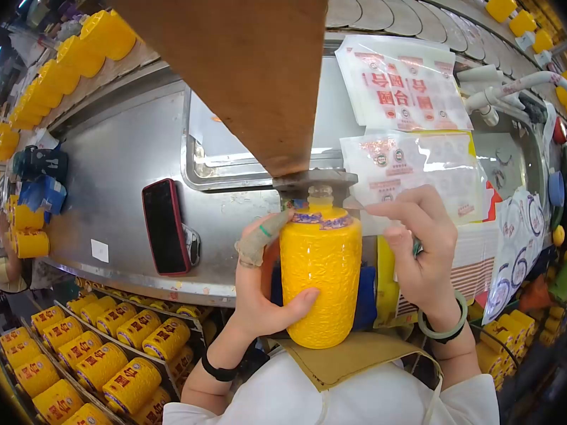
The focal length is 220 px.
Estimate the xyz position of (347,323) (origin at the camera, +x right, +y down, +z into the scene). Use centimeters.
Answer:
(7.5, 13.0, 22.5)

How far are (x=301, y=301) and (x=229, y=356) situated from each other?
16.6 centimetres

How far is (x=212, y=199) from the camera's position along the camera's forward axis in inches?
13.78

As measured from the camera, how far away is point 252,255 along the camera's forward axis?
20.6 centimetres

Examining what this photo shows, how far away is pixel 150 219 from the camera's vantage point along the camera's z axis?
1.142 feet

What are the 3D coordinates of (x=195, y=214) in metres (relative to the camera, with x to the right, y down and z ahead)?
(-0.153, 0.005, 0.357)

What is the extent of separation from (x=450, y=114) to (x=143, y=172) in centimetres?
62.1

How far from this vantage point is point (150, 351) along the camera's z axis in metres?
0.40

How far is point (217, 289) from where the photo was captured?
0.35 meters

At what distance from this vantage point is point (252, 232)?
212 mm

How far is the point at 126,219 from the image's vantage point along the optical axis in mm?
376

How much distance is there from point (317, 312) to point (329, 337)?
4.3 cm

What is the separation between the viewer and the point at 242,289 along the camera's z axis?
0.22 m

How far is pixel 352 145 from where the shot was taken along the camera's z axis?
31.1 centimetres

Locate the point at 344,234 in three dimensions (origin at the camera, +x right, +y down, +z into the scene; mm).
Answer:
(57, 21, 197)
